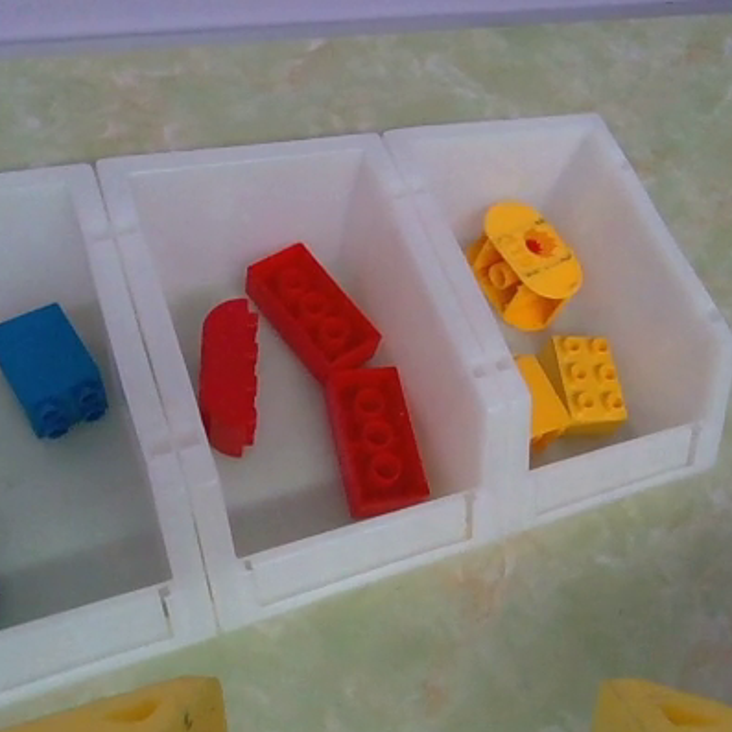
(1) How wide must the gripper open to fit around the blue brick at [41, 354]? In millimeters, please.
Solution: 31 mm
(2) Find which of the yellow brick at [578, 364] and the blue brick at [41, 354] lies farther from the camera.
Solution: the yellow brick
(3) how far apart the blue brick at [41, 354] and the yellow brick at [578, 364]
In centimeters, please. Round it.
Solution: 24 cm
